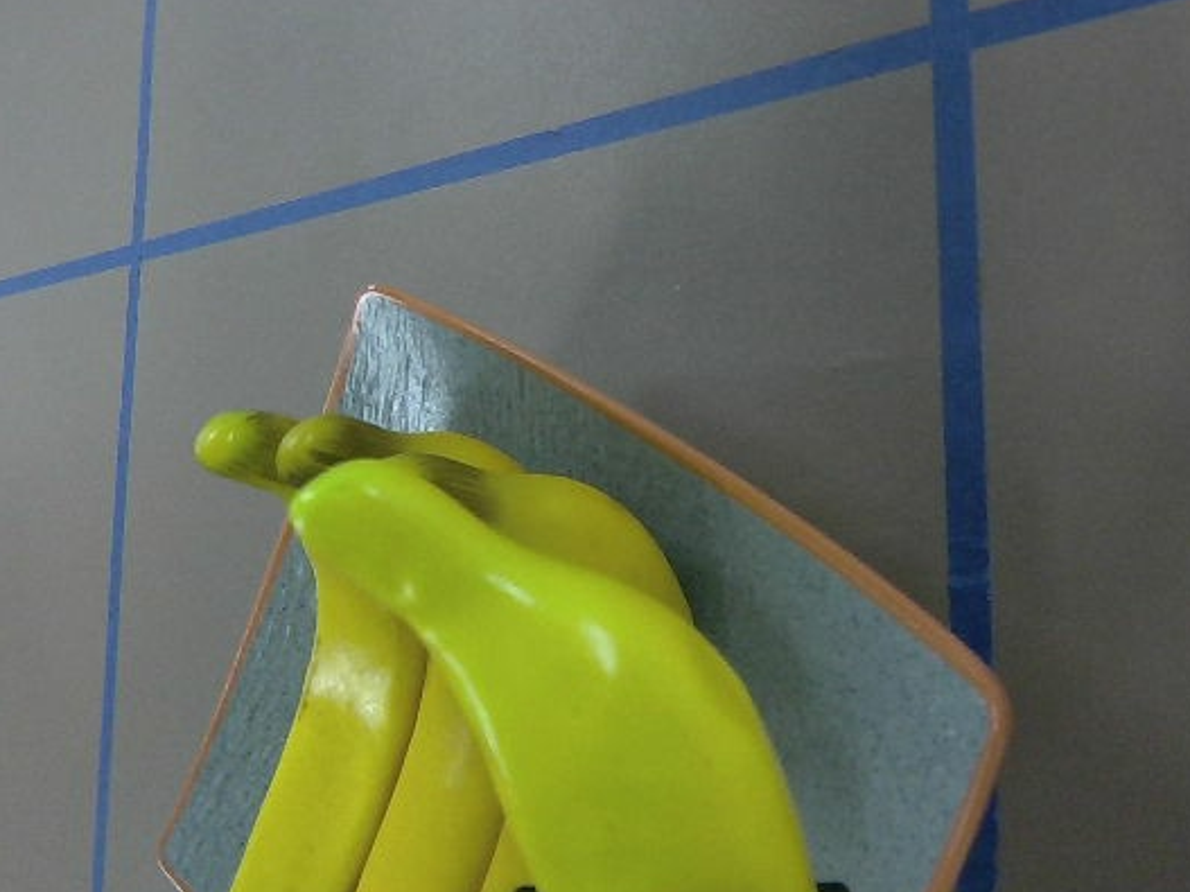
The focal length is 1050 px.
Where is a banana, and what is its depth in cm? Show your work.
Position in the image: (640, 784)
Edge pixels: (487, 749), (682, 618)
Size in the image = sqrt((682 - 487)**2 + (749 - 618)**2) = 235 px
Real size ~ 3.0 cm
Distance = focal length * real size / size in the image = 1050 * 3.0 / 235 = 13.4 cm
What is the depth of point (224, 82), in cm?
48.3
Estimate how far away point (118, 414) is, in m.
0.52
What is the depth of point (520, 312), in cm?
35.5
